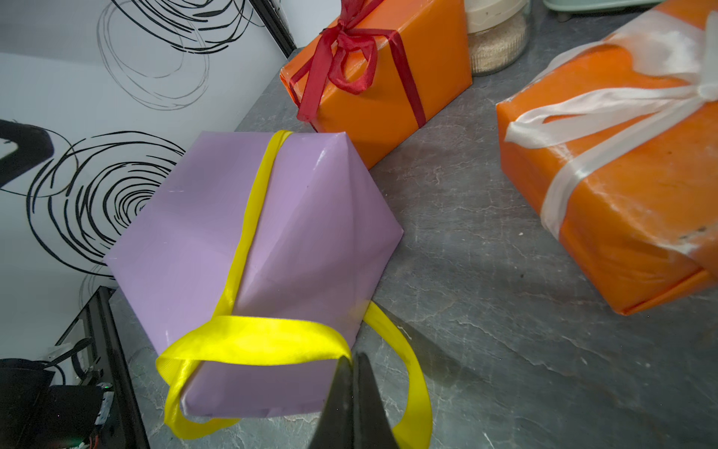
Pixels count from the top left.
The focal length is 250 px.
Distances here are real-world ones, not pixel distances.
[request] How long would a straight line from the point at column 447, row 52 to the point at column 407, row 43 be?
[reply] About 2.1in
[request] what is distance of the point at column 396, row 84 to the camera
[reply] About 10.5in
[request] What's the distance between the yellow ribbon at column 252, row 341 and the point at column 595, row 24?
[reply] About 16.5in
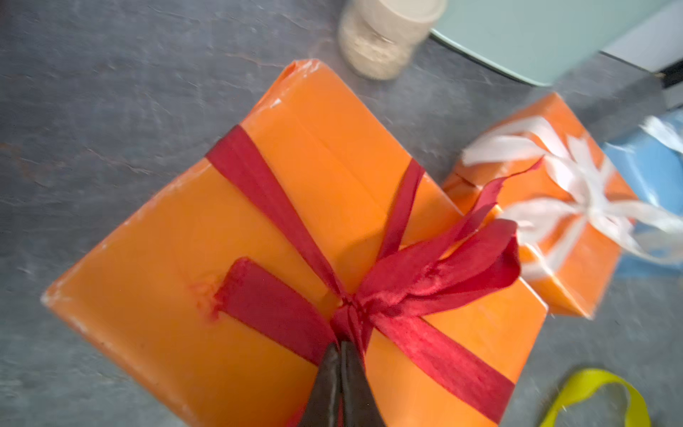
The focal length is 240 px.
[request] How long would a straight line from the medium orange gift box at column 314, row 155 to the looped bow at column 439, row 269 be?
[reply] About 3.0in
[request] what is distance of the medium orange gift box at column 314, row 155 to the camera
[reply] About 4.3in
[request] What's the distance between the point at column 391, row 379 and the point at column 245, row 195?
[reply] About 3.7in
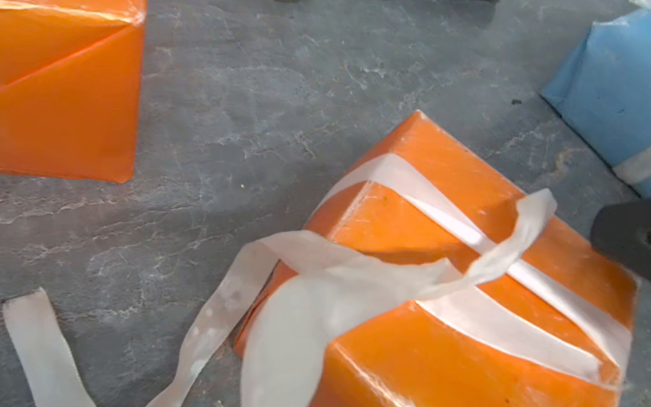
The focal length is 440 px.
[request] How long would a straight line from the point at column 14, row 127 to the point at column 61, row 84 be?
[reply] About 1.5in
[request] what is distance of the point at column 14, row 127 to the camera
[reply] About 7.1in
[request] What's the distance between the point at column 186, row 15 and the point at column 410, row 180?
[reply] About 8.7in
